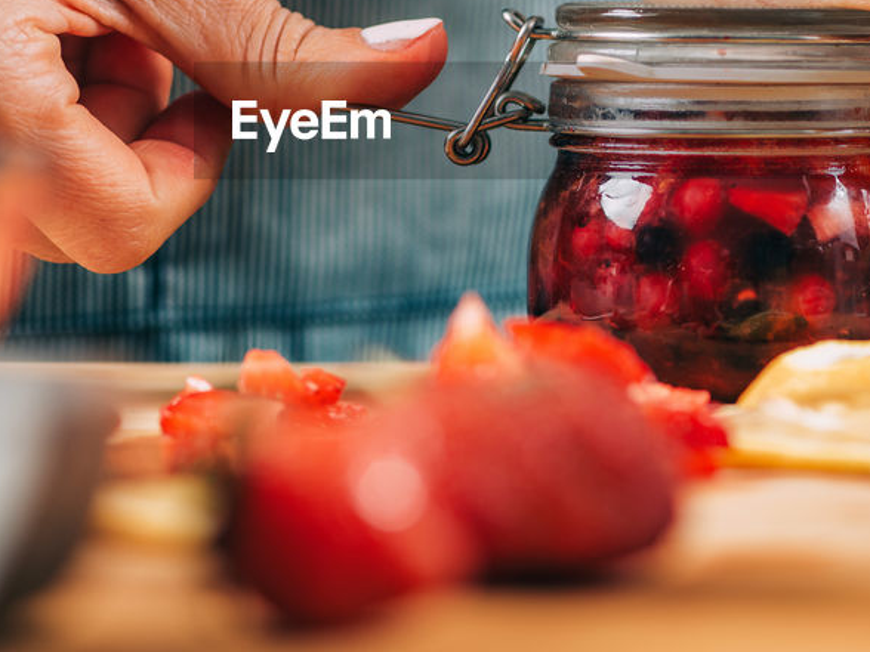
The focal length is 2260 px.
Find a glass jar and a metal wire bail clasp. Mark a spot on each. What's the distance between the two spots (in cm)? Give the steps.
Glass jar: at (730, 181), depth ≈ 49.8 cm
Metal wire bail clasp: at (491, 101), depth ≈ 53.7 cm
Offset across the image ≈ 5.5 cm
Depth offset = 53.7 - 49.8 = 3.9 cm
Straight-line distance = √(offset across the image² + depth offset²) = √(5.5² + 3.9²) = 6.7 cm
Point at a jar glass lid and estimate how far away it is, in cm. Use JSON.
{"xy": [728, 46], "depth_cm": 50.2}
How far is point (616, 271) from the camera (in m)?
0.50
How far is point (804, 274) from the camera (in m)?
0.50
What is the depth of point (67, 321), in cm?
70.7
